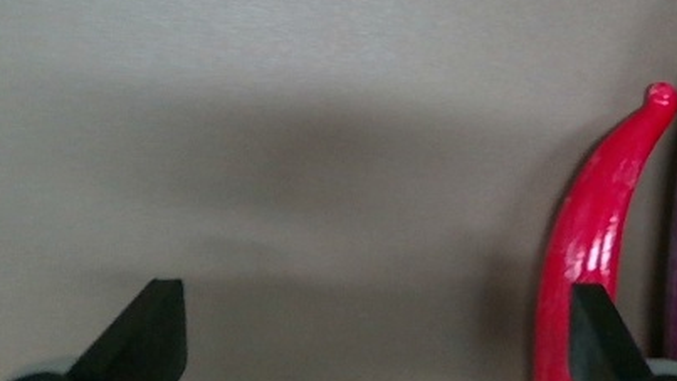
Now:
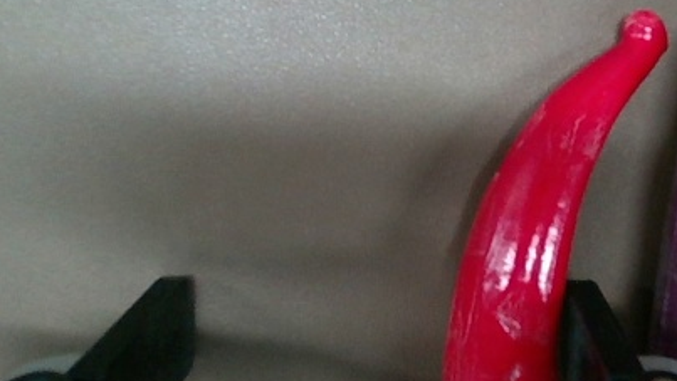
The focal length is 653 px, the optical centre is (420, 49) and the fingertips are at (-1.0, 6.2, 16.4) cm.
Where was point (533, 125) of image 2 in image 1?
[591, 165]
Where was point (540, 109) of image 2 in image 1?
[595, 155]
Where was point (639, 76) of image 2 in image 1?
[660, 130]
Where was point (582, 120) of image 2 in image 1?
[624, 161]
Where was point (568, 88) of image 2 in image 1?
[613, 139]
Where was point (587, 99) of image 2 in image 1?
[626, 147]
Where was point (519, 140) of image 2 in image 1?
[583, 176]
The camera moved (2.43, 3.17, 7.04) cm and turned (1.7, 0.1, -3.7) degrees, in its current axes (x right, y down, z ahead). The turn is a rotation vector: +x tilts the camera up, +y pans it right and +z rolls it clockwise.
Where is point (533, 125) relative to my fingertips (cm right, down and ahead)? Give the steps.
Match in image 1: (591, 165)
Lens distortion: small
With the camera's turn undone = (591, 165) rotated by (-1.7, -0.1, 3.7) degrees = (582, 196)
Parallax in y = 196 - 125 = 71 px
Pixels from centre = 196 - 49 = 147 px
Depth = (focal length · move down - pixels from centre · move ahead) / parallax = (653 · 3.17 - 147 · 7.04) / 71 = (2070.01 - 1034.88) / 71 = 1035.13 / 71 = 14.6 cm
Right of the camera = (x - centre x) · depth / focal length = (533 - 420) · 14.6 / 653 = 2.5 cm
Down from the camera = (y - centre y) · depth / focal length = (125 - 49) · 14.6 / 653 = 1.7 cm
Offset = (right, down, depth) - fingertips = (2.5, 1.7, 14.6) - (-1.0, 6.2, 16.4) = (3.5, -4.5, -1.8) cm
Between the fingers? no
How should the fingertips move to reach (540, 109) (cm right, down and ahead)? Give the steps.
Match in image 1: (595, 155)
Lens distortion: small
With the camera's turn undone = (595, 155) rotated by (-1.7, -0.1, 3.7) degrees = (587, 186)
Parallax in y = 186 - 109 = 77 px
Pixels from centre = 186 - 49 = 137 px
Depth = (focal length · move down - pixels from centre · move ahead) / parallax = (653 · 3.17 - 137 · 7.04) / 77 = (2070.01 - 964.48) / 77 = 1105.53 / 77 = 14.4 cm
Right of the camera = (x - centre x) · depth / focal length = (540 - 420) · 14.4 / 653 = 2.6 cm
Down from the camera = (y - centre y) · depth / focal length = (109 - 49) · 14.4 / 653 = 1.3 cm
Offset = (right, down, depth) - fingertips = (2.6, 1.3, 14.4) - (-1.0, 6.2, 16.4) = (3.6, -4.9, -2.0) cm
Between the fingers? no
